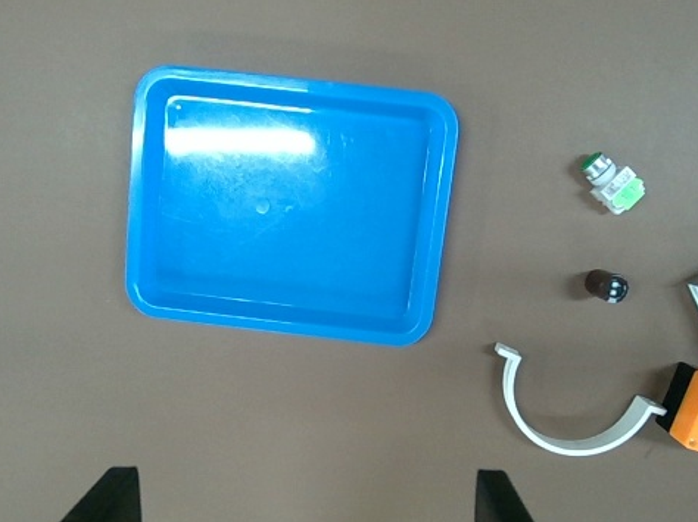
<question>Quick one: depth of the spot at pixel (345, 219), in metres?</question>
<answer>0.624 m.</answer>
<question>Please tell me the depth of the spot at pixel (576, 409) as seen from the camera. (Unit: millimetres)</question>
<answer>644 mm.</answer>
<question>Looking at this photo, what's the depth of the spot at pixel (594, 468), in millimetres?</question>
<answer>652 mm.</answer>
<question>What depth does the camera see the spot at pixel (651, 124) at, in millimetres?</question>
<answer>604 mm.</answer>
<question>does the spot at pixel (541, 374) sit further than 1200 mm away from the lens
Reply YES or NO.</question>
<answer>NO.</answer>
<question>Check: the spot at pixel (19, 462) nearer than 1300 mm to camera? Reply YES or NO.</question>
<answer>YES.</answer>
